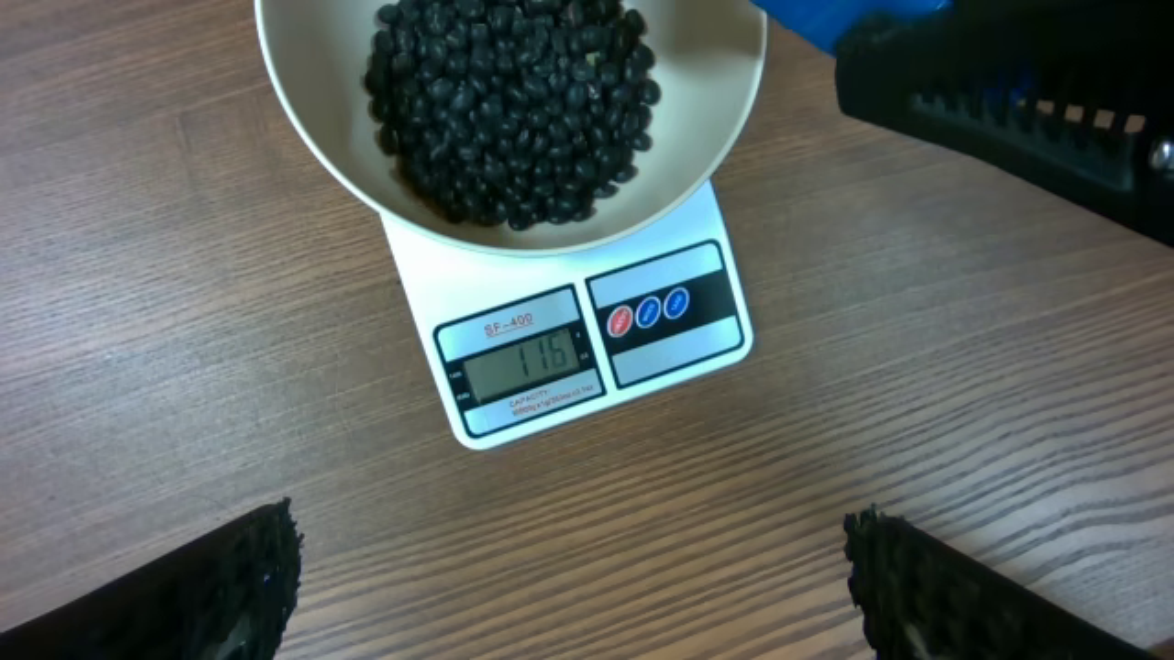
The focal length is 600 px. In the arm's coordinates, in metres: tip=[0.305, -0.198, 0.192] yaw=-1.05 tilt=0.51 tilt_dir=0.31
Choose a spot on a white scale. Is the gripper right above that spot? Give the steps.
White scale: pixel (560, 336)
Spot straight below the gripper: (541, 417)
Offset right in the image ≈ 0.008 m
Offset up in the image ≈ 0.039 m
Image right, in the arm's axes = (cos(yaw), sin(yaw)) = (cos(-1.05), sin(-1.05)) = (0.498, -0.867)
Image up, in the arm's axes = (-sin(yaw), cos(yaw)) = (0.867, 0.498)
Move = offset right × image right + offset up × image up = 0.008 × (0.498, -0.867) + 0.039 × (0.867, 0.498) = (0.038, 0.012) m
New position = tip + move = (0.305, -0.198) + (0.038, 0.012) = (0.343, -0.186) m
Length of the move = √(0.038² + 0.012²) = 0.040 m
Lined up (within 0.02 m)? 0.040 ≥ 0.02, so no
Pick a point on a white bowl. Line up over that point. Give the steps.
White bowl: pixel (707, 33)
Spot straight below the gripper: (541, 417)
Offset right in the image ≈ 0.061 m
Offset up in the image ≈ 0.157 m
Image right, in the arm's axes = (cos(yaw), sin(yaw)) = (cos(-1.05), sin(-1.05)) = (0.498, -0.867)
Image up, in the arm's axes = (-sin(yaw), cos(yaw)) = (0.867, 0.498)
Move = offset right × image right + offset up × image up = 0.061 × (0.498, -0.867) + 0.157 × (0.867, 0.498) = (0.166, 0.025) m
New position = tip + move = (0.305, -0.198) + (0.166, 0.025) = (0.471, -0.173) m
Length of the move = √(0.166² + 0.025²) = 0.168 m
Lined up to begin with (within 0.02 m)? 0.168 ≥ 0.02, so no
